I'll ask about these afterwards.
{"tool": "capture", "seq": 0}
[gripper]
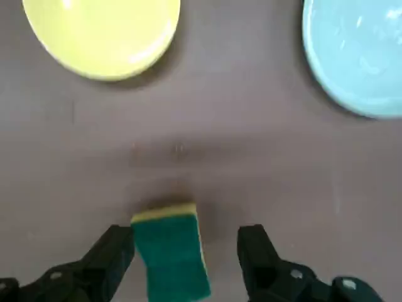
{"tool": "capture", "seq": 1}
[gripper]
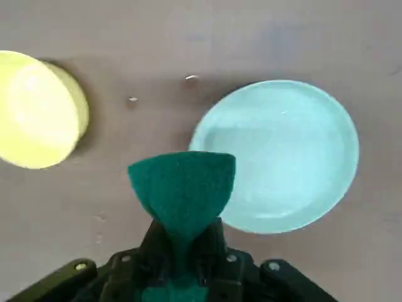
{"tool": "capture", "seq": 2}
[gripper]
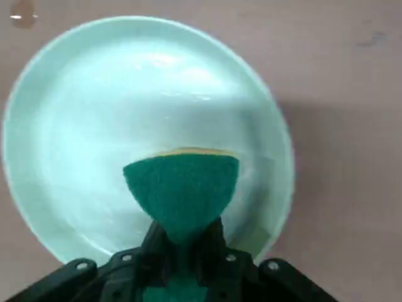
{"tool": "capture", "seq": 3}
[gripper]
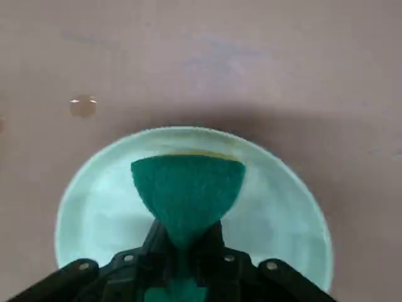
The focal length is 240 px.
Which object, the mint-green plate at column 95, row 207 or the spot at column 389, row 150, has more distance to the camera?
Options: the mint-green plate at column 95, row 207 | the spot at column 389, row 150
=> the mint-green plate at column 95, row 207
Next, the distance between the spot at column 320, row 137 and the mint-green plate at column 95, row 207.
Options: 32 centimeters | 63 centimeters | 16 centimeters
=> 16 centimeters
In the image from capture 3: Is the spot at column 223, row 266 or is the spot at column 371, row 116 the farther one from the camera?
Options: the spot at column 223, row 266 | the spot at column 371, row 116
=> the spot at column 371, row 116
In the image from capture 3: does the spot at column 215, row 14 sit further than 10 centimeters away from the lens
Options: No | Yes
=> Yes
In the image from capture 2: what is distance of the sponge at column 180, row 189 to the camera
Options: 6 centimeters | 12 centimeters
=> 12 centimeters
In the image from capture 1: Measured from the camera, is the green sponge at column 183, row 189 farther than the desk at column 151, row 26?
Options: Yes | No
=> No
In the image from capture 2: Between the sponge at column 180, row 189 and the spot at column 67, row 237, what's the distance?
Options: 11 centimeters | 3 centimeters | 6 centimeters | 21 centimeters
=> 11 centimeters
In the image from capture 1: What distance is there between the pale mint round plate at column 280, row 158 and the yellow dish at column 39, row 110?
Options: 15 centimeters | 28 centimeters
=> 28 centimeters
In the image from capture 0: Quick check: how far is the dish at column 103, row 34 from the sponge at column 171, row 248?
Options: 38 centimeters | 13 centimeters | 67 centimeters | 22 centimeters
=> 22 centimeters
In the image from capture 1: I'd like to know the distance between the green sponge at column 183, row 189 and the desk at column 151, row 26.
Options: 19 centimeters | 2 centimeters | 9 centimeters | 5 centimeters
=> 19 centimeters
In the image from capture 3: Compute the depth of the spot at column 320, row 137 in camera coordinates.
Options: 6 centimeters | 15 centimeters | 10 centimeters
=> 15 centimeters
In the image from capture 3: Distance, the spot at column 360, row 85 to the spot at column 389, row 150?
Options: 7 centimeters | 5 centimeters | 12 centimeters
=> 5 centimeters
